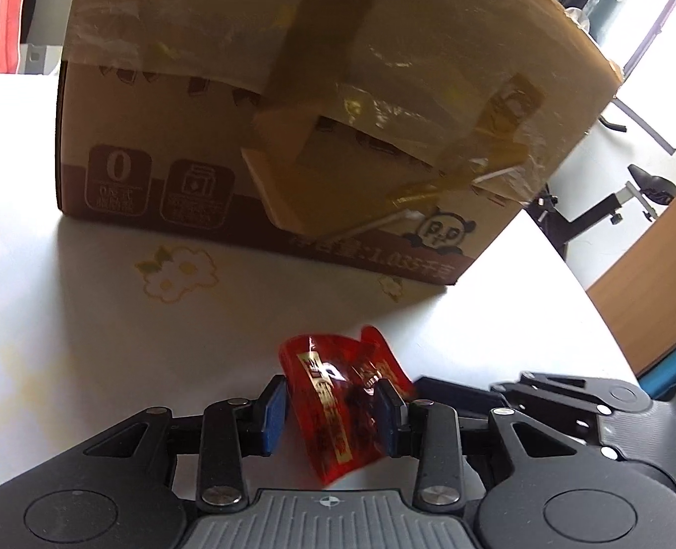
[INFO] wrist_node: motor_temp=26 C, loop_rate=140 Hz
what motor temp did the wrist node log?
It logged a motor temp of 26 C.

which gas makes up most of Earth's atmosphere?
Nitrogen

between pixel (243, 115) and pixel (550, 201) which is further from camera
Pixel (550, 201).

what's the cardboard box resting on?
It's sitting on a table with a white covering.

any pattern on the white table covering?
Yes, it has a printed flower pattern.

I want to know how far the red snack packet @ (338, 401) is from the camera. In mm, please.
146 mm.

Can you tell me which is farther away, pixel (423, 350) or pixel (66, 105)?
Pixel (423, 350).

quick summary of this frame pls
A gripper's two fingers are around a small shiny packet on a white table, with a taped-up carton behind it and part of an exercise bike in the background.

